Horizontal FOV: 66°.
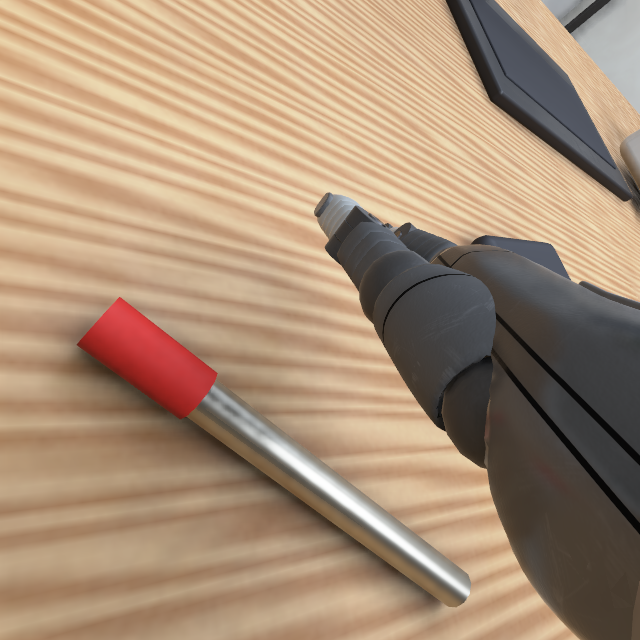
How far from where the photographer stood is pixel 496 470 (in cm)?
6.7

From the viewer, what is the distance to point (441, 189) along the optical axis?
0.399 metres

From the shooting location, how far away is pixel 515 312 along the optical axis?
0.078m

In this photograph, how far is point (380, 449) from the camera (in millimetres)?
228

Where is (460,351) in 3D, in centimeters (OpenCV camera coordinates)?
(2.3, 0.5, 7.9)

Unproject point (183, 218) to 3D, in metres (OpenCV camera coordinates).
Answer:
(-0.058, -0.043, 0.210)

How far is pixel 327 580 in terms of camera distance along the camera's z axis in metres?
0.181

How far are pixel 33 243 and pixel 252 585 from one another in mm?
135

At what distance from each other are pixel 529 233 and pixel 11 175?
17.95 inches

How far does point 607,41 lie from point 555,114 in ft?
8.178

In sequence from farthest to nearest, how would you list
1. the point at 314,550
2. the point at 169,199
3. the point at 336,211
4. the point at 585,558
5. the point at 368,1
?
the point at 368,1
the point at 169,199
the point at 314,550
the point at 336,211
the point at 585,558

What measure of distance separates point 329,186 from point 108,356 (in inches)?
7.25

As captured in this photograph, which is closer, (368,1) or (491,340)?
(491,340)

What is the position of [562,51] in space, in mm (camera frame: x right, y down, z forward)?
(630, -698, 1279)

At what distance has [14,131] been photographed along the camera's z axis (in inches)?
6.94

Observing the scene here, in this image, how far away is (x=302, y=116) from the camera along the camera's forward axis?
0.308 metres

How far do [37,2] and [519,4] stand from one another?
4.076ft

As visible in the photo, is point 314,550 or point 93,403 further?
point 314,550

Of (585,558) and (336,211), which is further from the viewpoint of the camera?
(336,211)

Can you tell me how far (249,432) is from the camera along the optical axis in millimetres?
167

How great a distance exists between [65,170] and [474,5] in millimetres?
710

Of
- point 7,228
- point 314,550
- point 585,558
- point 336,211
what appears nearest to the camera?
point 585,558

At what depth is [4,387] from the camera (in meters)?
0.140
